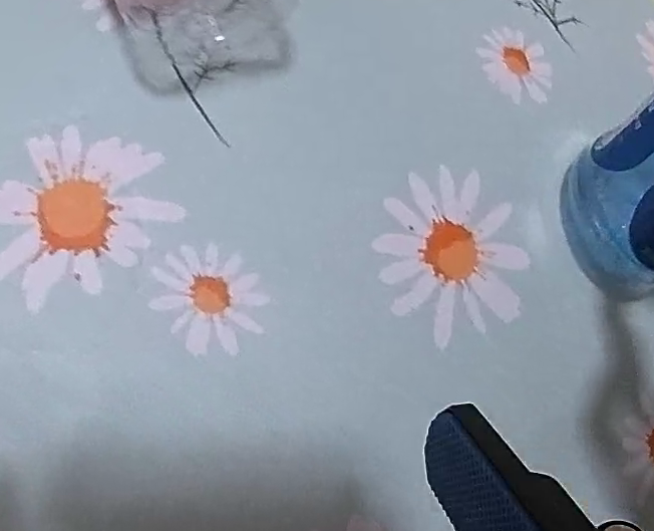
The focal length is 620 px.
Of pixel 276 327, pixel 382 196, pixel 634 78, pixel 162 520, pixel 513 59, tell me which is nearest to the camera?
pixel 162 520

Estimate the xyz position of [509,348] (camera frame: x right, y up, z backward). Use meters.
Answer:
(0.068, -0.031, -0.222)

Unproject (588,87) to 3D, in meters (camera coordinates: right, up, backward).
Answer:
(0.131, 0.081, -0.274)

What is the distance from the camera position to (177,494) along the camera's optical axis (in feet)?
0.571

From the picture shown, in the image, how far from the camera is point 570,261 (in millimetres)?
241

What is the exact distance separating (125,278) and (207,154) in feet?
0.171

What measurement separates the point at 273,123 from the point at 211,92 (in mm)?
25

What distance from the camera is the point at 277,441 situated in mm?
188

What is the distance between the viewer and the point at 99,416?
0.174 meters

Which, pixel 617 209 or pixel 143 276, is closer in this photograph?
pixel 143 276

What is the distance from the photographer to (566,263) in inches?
9.45

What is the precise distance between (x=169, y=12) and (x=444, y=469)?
16.1cm

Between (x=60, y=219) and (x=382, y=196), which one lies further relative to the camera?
(x=382, y=196)

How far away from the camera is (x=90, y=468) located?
0.553ft

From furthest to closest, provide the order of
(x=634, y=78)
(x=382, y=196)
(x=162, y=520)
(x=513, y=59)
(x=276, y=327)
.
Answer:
(x=634, y=78), (x=513, y=59), (x=382, y=196), (x=276, y=327), (x=162, y=520)

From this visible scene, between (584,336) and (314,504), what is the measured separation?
12.5cm

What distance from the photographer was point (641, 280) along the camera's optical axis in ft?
0.747

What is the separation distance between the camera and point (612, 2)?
304 mm

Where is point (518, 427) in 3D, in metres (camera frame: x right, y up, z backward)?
(0.072, -0.058, -0.214)

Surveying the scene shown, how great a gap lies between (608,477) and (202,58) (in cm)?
22.7

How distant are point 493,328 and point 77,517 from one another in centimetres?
15.4

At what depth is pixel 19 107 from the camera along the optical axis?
192 mm
